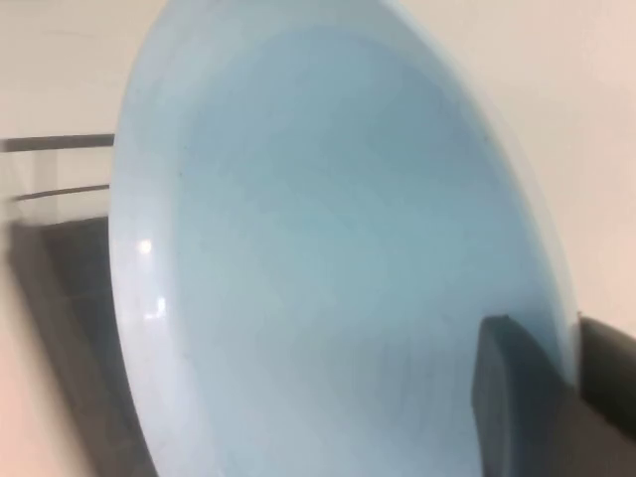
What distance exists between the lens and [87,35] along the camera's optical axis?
20.57 inches

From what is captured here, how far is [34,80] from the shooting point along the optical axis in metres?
0.510

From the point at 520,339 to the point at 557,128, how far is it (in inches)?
14.26

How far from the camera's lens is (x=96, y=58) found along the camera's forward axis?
527 mm

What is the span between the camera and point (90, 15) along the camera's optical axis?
0.523m

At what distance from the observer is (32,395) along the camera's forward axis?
1.440 ft

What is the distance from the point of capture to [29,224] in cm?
50.6

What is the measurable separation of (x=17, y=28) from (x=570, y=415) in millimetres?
547

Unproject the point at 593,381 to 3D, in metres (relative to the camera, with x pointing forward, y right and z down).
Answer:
(0.104, 0.049, 0.023)

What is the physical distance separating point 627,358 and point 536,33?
0.373 m

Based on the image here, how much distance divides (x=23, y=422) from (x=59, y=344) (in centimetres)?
6.1

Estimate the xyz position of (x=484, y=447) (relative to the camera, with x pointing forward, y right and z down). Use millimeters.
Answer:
(108, 31, 36)

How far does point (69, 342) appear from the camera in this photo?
464 mm

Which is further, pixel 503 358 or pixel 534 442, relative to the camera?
pixel 503 358

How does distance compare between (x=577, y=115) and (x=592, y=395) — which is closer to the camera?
(x=592, y=395)

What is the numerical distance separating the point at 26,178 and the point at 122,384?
0.647 ft

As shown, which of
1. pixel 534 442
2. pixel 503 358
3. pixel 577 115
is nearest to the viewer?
pixel 534 442

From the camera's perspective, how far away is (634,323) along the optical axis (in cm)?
46.0

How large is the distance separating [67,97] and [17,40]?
0.193 ft

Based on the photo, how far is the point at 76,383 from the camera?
44.9 cm

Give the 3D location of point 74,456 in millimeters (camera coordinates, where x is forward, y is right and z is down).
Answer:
(423, -165, 148)

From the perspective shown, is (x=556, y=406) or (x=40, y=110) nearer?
(x=556, y=406)

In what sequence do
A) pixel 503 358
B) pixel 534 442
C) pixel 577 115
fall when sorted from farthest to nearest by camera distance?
pixel 577 115
pixel 503 358
pixel 534 442
